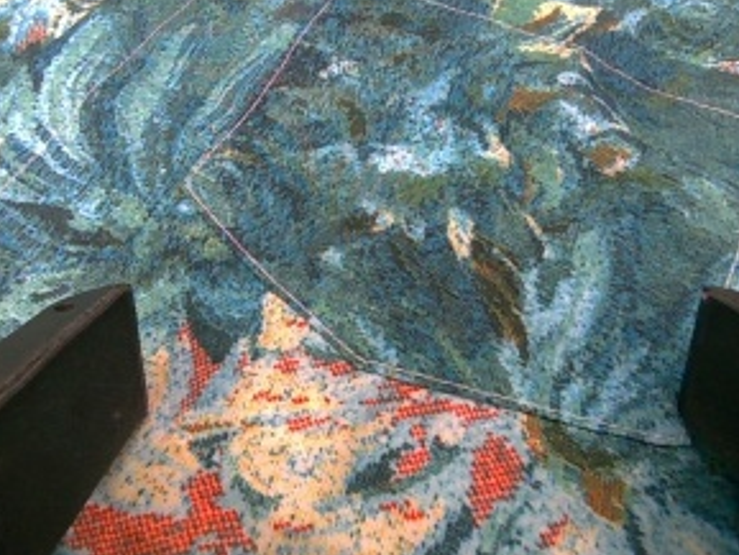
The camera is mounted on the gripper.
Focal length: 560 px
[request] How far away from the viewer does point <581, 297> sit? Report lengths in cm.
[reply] Close to 11.4cm.
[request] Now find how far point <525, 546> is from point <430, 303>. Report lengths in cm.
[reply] 4.7cm
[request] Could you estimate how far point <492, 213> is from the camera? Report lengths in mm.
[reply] 123mm or so.
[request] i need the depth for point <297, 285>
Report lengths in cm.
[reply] Roughly 11.5cm.
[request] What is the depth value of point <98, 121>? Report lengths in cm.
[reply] Maybe 13.2cm.
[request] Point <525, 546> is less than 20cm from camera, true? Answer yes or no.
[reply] yes
